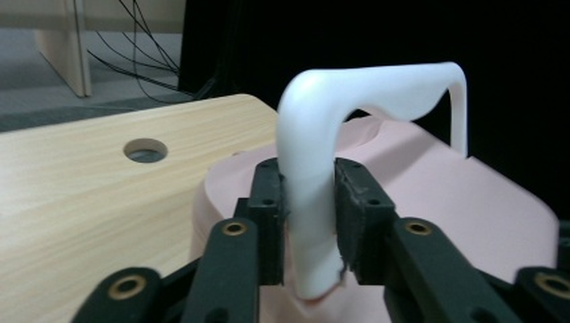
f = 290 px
Query: Can you measure the spot at [139, 171] to the spot at [93, 54]? Measure in metres. Reply in plain English.
Result: distance from the spot at [139, 171] to the spot at [93, 54] is roughly 1.797m
Query: How far is the white handle at [316, 167] from me, looking through this camera? Measure in metres. Reply in plain English.
Result: Seen from the camera, the white handle at [316, 167] lies at a depth of 0.092m.
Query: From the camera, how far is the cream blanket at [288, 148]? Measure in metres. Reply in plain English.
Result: No cream blanket in view, so I can't say.
